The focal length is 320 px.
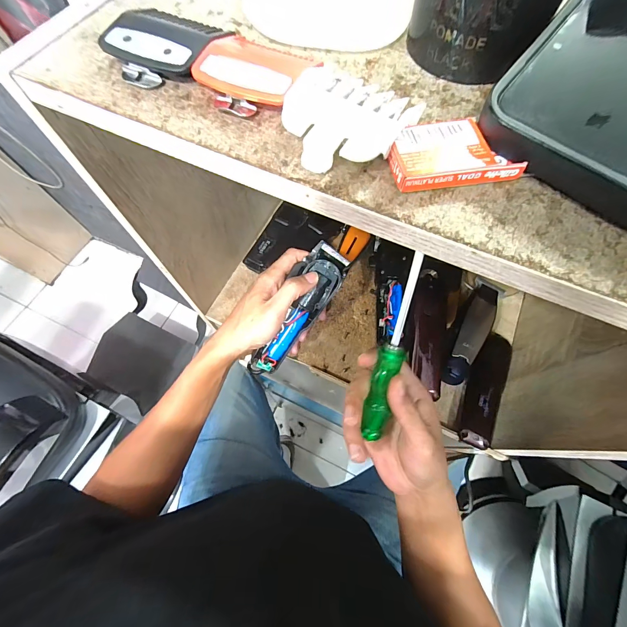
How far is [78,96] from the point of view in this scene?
142 millimetres

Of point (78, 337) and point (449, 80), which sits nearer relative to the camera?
point (449, 80)

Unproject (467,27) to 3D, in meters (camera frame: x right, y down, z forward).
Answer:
(0.064, -0.118, 0.130)

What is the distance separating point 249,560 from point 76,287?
1.645m

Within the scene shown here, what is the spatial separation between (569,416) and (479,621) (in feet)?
0.822

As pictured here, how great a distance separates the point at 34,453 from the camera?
473 mm

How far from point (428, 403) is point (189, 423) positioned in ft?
0.877

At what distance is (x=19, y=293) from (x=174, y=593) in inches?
68.57

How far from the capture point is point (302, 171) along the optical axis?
12.8cm

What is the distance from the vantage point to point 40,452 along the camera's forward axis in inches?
18.93

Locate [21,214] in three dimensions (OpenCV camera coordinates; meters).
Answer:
(-1.121, -0.380, 1.213)

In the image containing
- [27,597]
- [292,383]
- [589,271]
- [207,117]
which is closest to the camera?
[589,271]

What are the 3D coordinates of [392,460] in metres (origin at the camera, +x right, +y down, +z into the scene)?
(0.077, 0.143, 0.307)

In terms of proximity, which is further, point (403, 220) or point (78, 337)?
point (78, 337)

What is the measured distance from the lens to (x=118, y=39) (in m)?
0.141

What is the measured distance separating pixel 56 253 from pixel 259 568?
165.0cm

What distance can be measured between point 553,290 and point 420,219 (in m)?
0.053

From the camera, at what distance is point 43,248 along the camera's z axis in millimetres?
1335

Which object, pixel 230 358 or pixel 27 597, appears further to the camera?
pixel 230 358

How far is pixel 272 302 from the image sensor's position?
338 millimetres

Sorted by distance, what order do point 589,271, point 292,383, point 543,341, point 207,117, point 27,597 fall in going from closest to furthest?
point 589,271 < point 207,117 < point 27,597 < point 543,341 < point 292,383

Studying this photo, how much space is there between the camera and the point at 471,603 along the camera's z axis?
33.1 centimetres

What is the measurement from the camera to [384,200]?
0.122 meters
